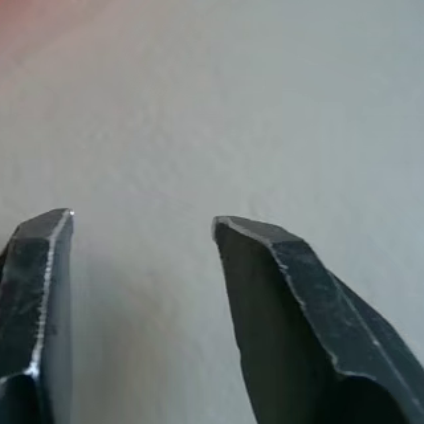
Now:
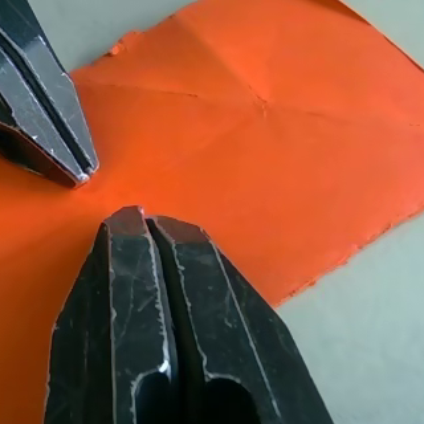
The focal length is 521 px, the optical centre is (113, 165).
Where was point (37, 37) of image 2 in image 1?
out of view
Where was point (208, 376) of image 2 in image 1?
on the gripper
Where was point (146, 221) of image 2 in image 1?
on the gripper
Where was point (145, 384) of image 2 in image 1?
on the gripper
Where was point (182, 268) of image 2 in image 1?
on the gripper
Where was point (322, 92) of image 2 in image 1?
out of view
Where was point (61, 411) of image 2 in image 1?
on the gripper
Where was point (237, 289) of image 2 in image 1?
on the gripper
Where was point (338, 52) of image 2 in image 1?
out of view
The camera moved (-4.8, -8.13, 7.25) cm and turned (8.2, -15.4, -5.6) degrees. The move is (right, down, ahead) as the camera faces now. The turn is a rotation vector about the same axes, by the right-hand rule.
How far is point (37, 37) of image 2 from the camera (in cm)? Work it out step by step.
Same point in image 1: out of view, so can't triangulate
Estimated depth ≈ 11.0 cm
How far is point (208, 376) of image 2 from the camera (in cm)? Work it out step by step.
Same point in image 1: it moves with the camera, so can't triangulate
Estimated depth ≈ 5.8 cm
